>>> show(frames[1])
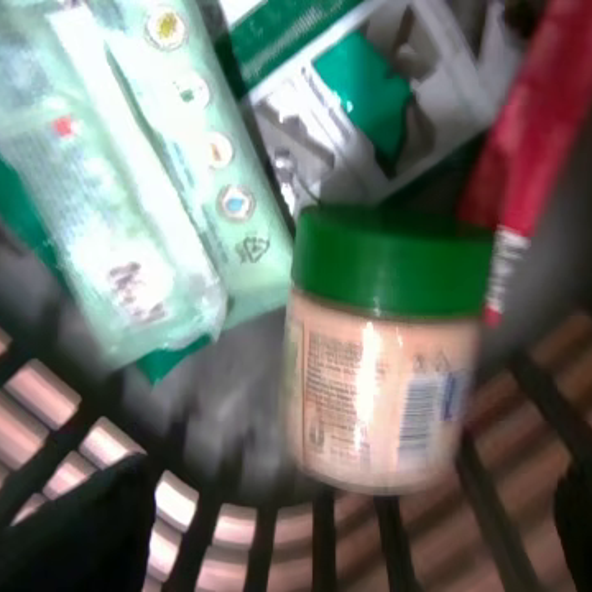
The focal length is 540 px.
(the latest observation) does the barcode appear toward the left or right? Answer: Right.
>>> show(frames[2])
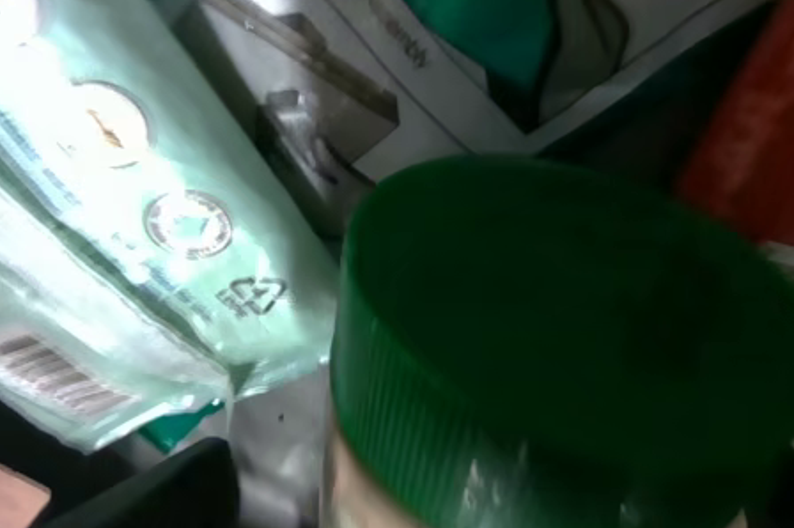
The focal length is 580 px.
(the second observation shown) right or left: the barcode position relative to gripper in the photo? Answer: Left.
